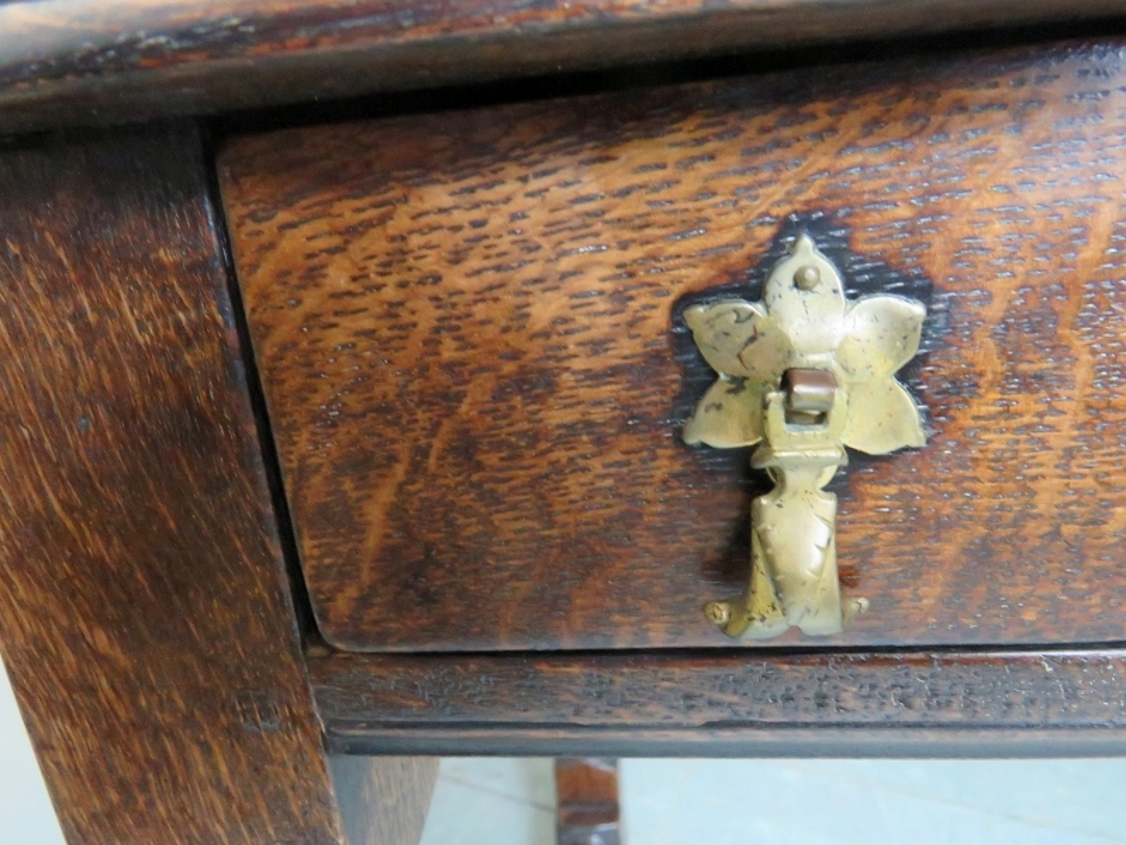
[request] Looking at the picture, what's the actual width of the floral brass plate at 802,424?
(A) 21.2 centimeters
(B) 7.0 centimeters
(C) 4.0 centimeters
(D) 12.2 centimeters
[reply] (C)
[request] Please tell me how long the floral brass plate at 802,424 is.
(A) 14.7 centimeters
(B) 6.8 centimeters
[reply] (B)
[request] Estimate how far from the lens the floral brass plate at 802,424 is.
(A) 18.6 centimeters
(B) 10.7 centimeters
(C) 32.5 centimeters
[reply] (A)
